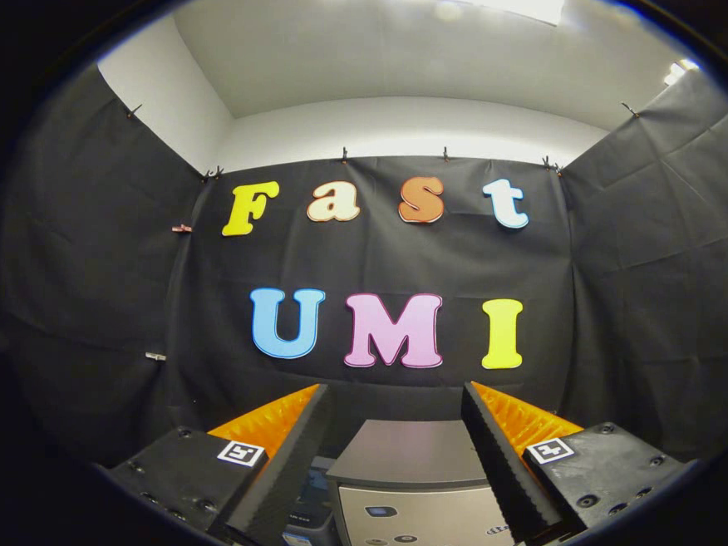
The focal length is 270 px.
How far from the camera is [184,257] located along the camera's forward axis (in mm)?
1206

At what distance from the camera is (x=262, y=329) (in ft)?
3.370

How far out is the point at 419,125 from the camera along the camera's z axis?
1922 millimetres

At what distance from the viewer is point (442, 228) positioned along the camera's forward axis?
106.1cm

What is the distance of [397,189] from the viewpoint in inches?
45.77

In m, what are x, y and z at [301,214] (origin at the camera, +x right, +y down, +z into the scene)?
(-0.289, -0.300, 1.191)

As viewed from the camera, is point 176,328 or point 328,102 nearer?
point 176,328

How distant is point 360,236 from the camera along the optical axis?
1.105 metres

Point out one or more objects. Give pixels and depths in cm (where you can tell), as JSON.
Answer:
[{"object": "white wall", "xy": [400, 129], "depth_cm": 192.2}, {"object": "black cloth", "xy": [641, 241]}, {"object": "washing machine", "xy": [412, 486]}, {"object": "white ceiling", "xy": [391, 41]}]

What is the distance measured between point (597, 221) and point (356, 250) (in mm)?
1069

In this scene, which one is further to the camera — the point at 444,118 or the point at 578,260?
the point at 444,118

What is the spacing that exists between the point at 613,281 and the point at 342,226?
114.4 cm

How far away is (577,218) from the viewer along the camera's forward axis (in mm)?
955

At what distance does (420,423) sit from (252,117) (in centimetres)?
324.7

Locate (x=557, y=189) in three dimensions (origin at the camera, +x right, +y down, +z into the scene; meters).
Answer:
(0.947, -0.489, 1.048)

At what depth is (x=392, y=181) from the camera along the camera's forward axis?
1184mm

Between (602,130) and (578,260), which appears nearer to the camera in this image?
(578,260)

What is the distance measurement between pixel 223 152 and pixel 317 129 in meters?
0.975
